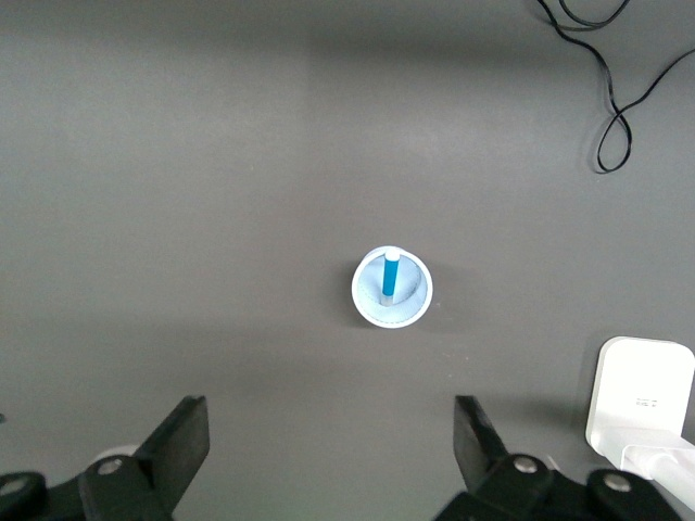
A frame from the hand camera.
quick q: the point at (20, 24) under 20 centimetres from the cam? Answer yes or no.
no
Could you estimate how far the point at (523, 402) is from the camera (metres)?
0.581 metres
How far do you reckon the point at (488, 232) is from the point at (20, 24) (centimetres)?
67.1 centimetres
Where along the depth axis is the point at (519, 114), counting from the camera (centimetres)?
53.4 centimetres
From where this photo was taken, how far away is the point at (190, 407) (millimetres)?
138 millimetres
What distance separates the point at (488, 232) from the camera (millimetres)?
554 millimetres
